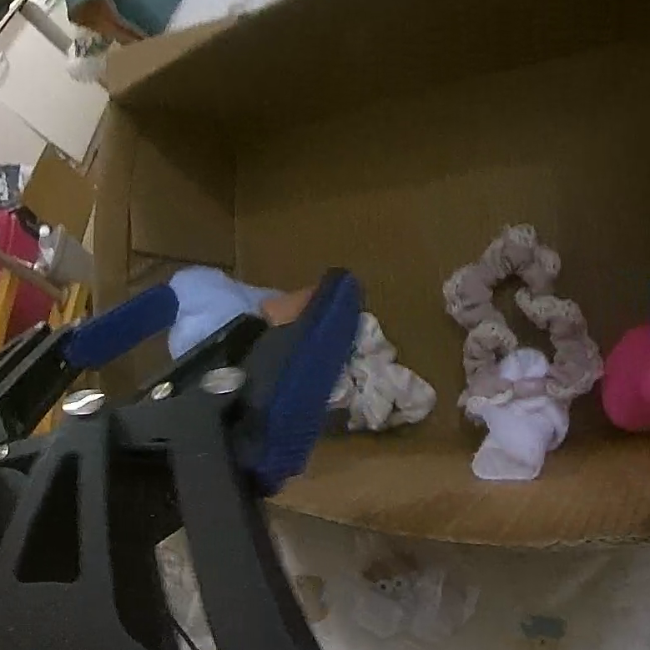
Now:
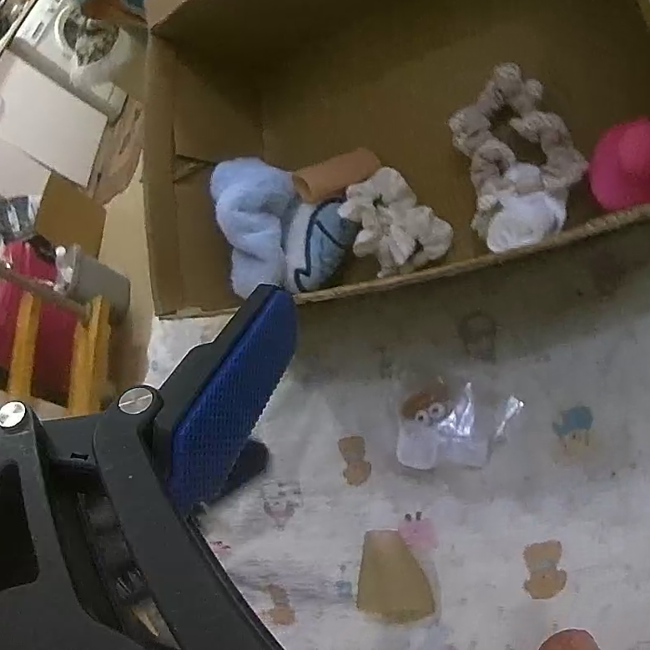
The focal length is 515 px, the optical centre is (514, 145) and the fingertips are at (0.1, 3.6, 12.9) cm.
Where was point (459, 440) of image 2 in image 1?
[422, 617]
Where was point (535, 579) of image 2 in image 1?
out of view
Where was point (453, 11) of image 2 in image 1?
[466, 127]
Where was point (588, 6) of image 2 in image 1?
[633, 156]
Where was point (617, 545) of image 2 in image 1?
out of view
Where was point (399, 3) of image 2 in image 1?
[403, 101]
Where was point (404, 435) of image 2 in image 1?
[363, 598]
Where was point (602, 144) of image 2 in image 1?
[623, 348]
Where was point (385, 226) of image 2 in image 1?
[358, 383]
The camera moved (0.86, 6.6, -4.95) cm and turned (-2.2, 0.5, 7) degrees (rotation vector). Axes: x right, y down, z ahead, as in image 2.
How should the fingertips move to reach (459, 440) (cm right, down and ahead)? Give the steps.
In image 1: (422, 617)
Lens distortion: too large to triangulate
Estimated depth: about 20.2 cm
Right of the camera: about -2.4 cm
Down from the camera: about 13.2 cm
Offset = (right, down, depth) - fingertips = (-2.4, 13.2, 20.2) - (0.1, 3.6, 12.9) = (-2.5, 9.6, 7.3) cm
Between the fingers? no
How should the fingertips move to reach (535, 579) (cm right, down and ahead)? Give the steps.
In image 1: out of view, so can't triangulate
Estimated depth: about 15.0 cm
Right of the camera: about 0.8 cm
Down from the camera: about 17.2 cm
Offset = (right, down, depth) - fingertips = (0.8, 17.2, 15.0) - (0.1, 3.6, 12.9) = (0.7, 13.6, 2.1) cm
Between the fingers? no
